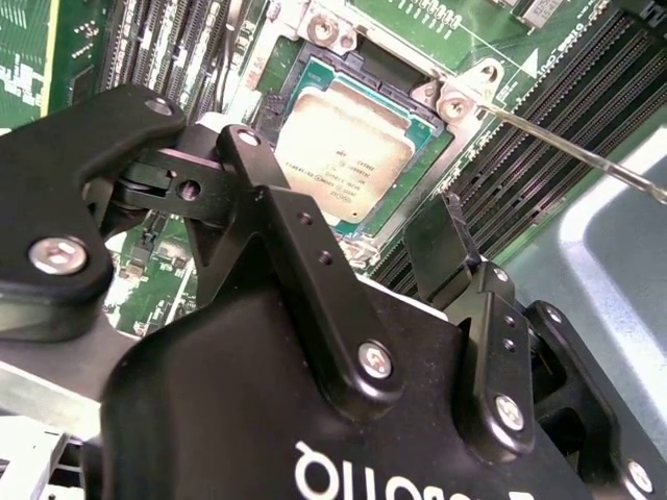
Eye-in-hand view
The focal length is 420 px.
How far is the cpu at pixel (349, 141) away from the point at (367, 433) in centimeters? -> approx. 9.4 cm
Nearer to camera: the cpu at pixel (349, 141), or the point at (367, 433)? -> the point at (367, 433)
I need to know which is nearer the camera, the point at (547, 243) or the point at (102, 105). -> the point at (102, 105)
Ranking the point at (70, 59) and the point at (263, 340) by distance from the camera, which comes out farther? -> the point at (70, 59)
From the viewpoint of this shot, is the point at (307, 44) under 27 cm away? -> yes
Quick sanity check: the point at (121, 138) more than 3.8 cm out from the camera? -> yes
How far apart, point to point, are the point at (263, 340) and the point at (547, 243) in centimeters? -> approx. 13.7 cm
